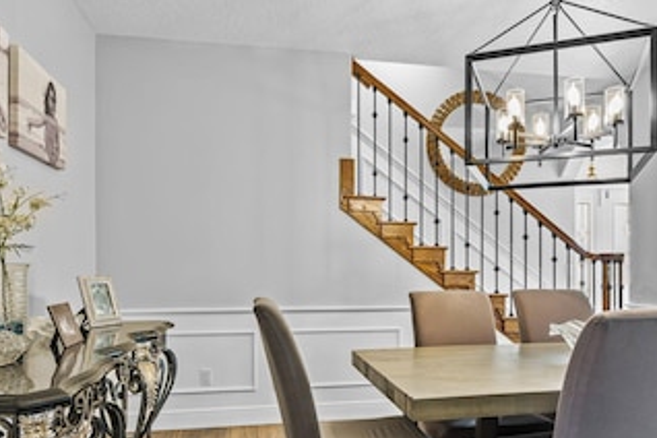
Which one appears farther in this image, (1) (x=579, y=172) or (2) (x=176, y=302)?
(1) (x=579, y=172)

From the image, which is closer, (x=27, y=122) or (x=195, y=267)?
(x=27, y=122)

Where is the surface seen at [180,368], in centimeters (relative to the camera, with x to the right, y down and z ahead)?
(-108, 112, 409)

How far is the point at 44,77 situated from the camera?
3.00m

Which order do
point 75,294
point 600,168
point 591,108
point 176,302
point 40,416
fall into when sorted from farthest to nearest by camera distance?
point 600,168
point 176,302
point 75,294
point 591,108
point 40,416

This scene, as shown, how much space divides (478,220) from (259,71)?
2.93m

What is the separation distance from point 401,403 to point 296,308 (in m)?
2.54

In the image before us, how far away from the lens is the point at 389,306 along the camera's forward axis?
14.1 feet

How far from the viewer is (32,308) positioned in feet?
9.19

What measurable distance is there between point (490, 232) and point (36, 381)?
5.38 m

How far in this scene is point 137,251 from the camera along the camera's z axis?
13.6 feet

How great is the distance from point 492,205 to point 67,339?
493 cm

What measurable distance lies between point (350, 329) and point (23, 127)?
8.34 feet

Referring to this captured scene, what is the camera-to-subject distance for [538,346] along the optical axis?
283 cm

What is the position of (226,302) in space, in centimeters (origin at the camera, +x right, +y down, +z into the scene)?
(-76, 64, 420)

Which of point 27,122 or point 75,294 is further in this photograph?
point 75,294

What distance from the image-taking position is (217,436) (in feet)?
12.5

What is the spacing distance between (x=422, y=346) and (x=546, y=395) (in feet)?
4.19

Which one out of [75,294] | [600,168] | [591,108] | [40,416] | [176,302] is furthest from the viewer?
[600,168]

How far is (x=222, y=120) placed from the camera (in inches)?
169

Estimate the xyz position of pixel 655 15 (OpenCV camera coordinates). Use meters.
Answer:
(2.15, -1.31, 3.81)

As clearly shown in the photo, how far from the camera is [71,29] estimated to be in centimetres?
365

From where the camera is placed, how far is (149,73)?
14.0ft
